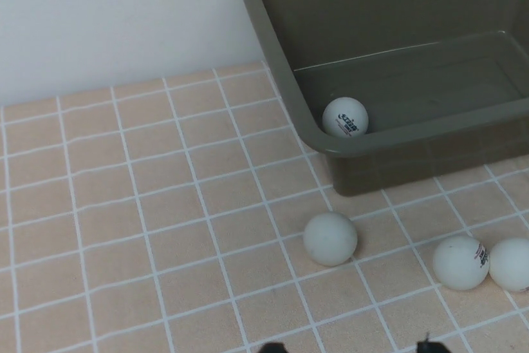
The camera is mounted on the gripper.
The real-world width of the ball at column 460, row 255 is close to 39 millimeters.
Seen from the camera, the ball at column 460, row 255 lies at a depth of 405 millimeters.
